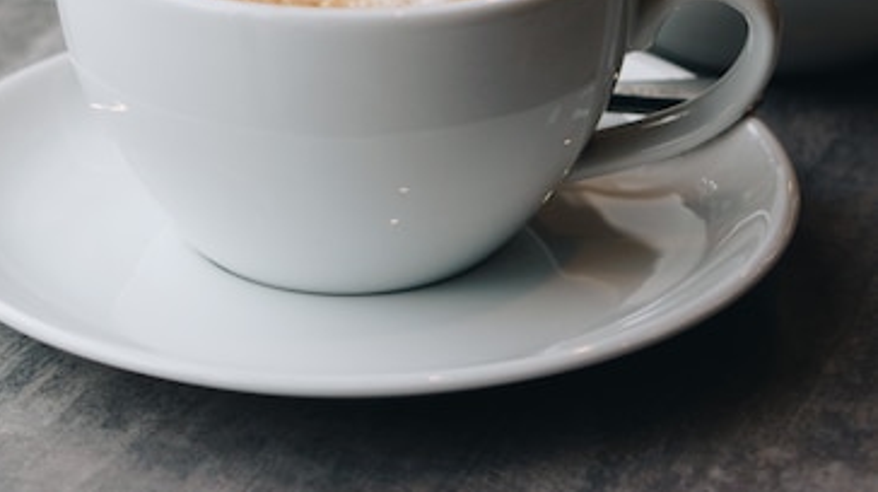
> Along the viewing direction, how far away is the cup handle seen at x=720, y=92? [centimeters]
51
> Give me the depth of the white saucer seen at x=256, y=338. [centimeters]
49
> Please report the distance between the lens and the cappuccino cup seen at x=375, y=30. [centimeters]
47
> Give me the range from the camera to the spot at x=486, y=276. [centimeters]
51
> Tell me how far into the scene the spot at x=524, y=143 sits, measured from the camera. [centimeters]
49
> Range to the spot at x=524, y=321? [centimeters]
49
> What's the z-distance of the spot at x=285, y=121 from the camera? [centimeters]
48
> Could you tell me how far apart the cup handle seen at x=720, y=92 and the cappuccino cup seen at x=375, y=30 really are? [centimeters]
8
